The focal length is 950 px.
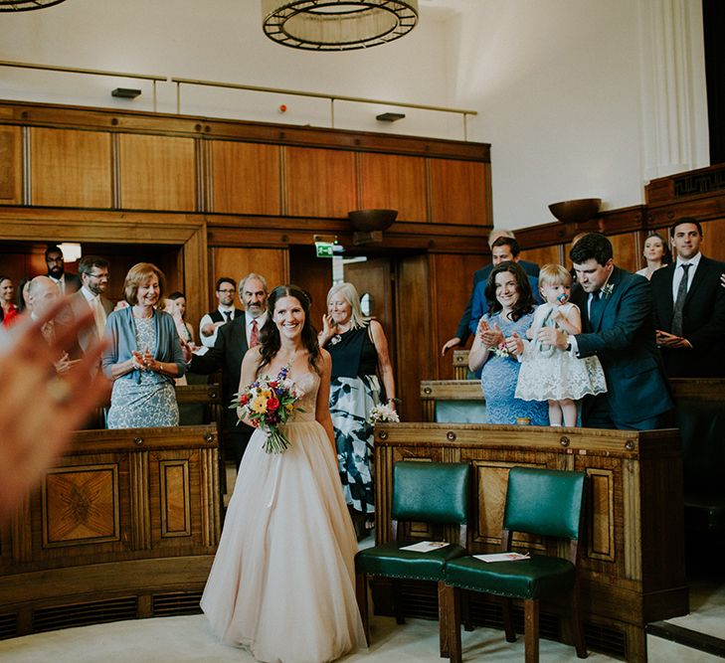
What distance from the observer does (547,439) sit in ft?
15.4

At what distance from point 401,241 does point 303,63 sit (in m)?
2.56

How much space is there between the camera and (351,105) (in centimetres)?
1216

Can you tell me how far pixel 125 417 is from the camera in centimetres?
534

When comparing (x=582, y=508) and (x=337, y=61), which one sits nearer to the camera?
(x=582, y=508)

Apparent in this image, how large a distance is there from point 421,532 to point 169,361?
5.65 ft

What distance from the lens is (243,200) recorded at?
1081cm

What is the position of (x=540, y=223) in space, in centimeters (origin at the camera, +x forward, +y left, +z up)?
(1155, -216, 132)

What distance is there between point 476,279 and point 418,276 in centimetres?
438

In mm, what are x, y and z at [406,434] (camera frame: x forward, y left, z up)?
(5219, -240, -568)

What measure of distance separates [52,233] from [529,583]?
7234mm

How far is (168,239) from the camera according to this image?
10320 mm

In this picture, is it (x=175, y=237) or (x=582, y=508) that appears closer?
(x=582, y=508)

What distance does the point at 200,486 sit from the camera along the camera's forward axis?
209 inches

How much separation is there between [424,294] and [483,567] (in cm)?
801

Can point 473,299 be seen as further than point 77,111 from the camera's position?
No

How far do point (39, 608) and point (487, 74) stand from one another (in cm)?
937

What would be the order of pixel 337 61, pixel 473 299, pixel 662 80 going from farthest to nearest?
pixel 337 61, pixel 662 80, pixel 473 299

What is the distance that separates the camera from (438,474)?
488 cm

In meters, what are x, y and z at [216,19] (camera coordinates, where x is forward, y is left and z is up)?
(11.42, 1.76, 3.75)

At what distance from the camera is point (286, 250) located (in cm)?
1098

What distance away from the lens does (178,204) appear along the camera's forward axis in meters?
10.4

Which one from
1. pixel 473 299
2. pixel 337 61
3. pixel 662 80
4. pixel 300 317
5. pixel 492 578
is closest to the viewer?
pixel 492 578
